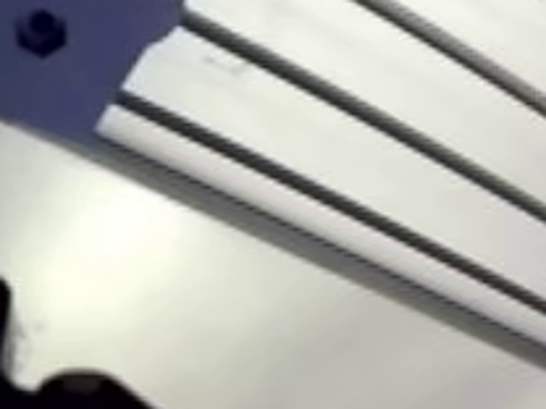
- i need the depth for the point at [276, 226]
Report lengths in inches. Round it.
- about 20 in
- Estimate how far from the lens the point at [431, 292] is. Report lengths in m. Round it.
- about 0.55 m
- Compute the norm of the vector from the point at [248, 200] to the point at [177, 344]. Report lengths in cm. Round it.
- about 10 cm
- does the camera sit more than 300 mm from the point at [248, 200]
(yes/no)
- yes
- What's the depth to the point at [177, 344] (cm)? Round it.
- about 54 cm
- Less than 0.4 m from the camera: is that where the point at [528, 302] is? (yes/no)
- no
